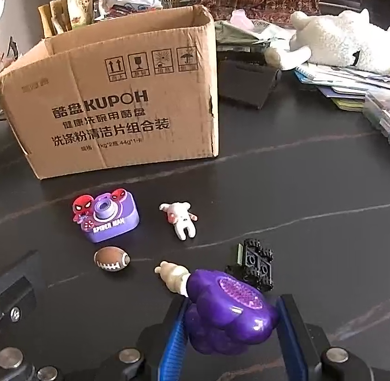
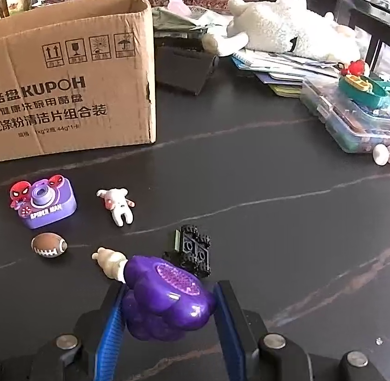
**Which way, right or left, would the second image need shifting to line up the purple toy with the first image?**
right

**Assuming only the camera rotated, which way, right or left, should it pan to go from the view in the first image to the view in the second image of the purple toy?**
right

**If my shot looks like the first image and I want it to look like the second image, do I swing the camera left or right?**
right

